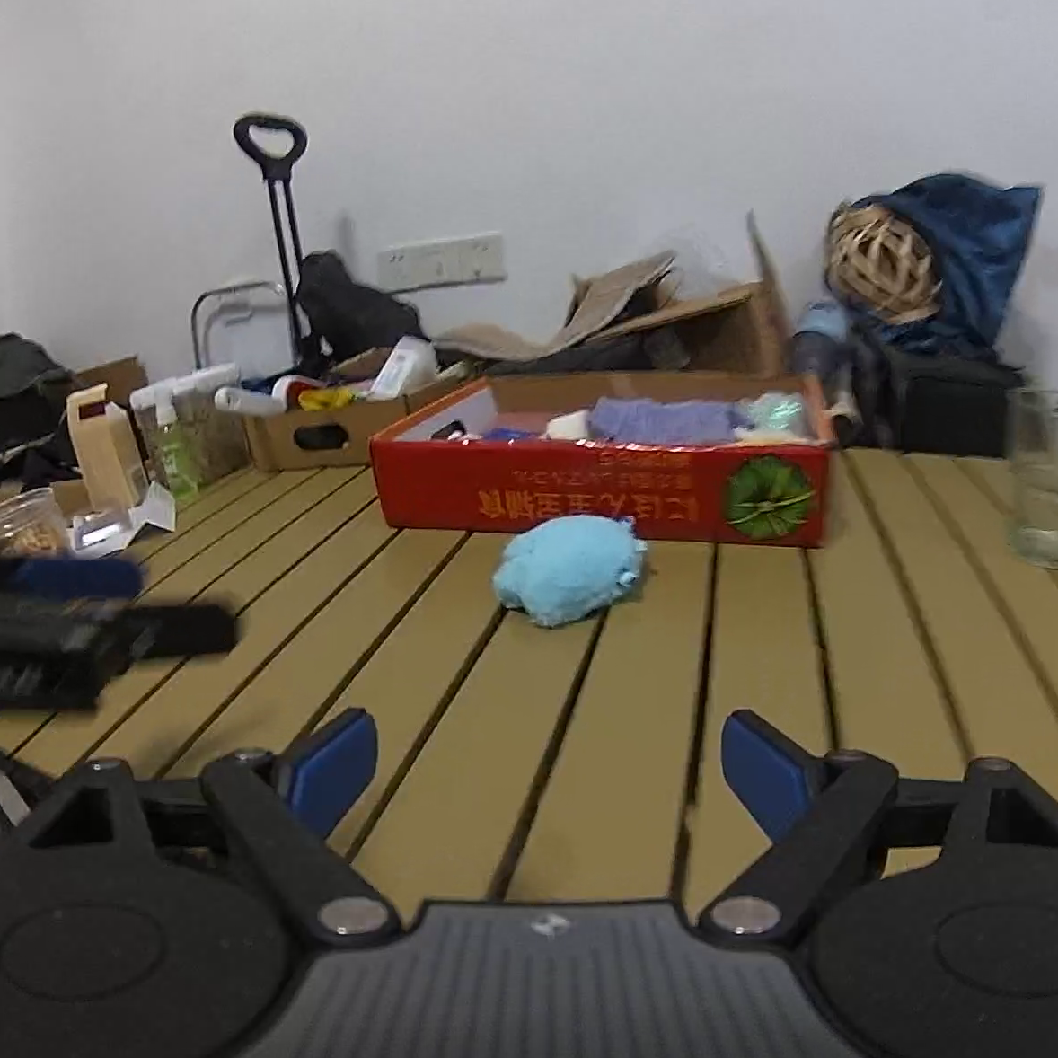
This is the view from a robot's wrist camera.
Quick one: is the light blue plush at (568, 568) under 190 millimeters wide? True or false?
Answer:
True.
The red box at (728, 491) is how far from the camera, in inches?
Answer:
That's 16.3 inches.
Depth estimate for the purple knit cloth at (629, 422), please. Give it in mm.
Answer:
The depth is 534 millimeters.
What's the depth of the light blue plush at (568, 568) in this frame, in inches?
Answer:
Roughly 14.5 inches from the viewpoint.
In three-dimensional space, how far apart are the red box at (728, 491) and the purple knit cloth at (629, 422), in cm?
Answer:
roughly 14.8 centimeters
